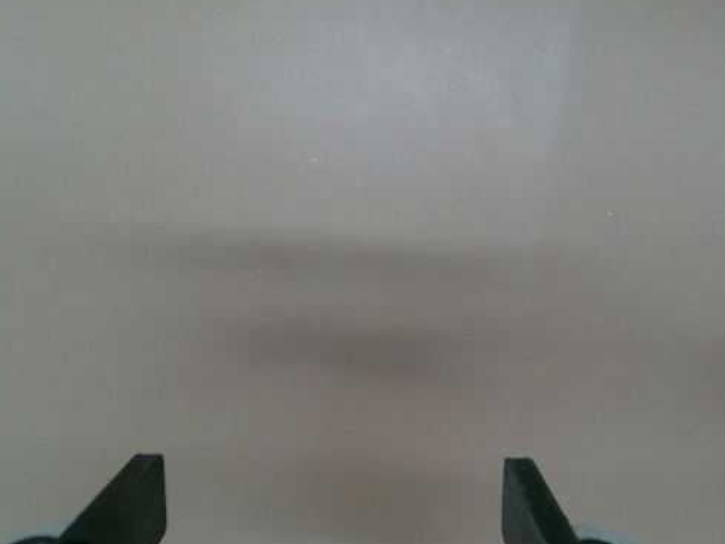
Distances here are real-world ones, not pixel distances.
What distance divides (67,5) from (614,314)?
57.3 cm

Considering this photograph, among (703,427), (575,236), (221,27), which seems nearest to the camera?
(221,27)

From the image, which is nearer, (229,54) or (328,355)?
(229,54)

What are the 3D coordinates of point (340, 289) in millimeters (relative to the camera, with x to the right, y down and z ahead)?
(-21, 16, 546)

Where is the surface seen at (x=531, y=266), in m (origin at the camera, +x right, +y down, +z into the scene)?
(0.159, -0.006, 0.537)

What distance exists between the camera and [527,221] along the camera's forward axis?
1.733ft

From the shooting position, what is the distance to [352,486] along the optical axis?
1.935ft

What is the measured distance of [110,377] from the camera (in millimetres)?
570

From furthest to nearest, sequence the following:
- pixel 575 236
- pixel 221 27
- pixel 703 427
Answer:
pixel 703 427, pixel 575 236, pixel 221 27

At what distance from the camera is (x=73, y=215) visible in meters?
0.536

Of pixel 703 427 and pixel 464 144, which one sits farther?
pixel 703 427

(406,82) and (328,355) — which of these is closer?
(406,82)

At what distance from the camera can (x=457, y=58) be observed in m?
0.499

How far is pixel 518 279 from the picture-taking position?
540mm

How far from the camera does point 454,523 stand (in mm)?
596

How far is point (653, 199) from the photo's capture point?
20.51 inches

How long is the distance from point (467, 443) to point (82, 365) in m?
0.388

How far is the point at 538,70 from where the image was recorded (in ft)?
1.637

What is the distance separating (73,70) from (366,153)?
0.272 metres

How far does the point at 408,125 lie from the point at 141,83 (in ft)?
0.793

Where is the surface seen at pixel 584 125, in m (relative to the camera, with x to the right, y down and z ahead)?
(0.200, -0.132, 0.508)

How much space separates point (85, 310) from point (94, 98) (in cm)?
19.9

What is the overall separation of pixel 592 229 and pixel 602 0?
20.1 centimetres
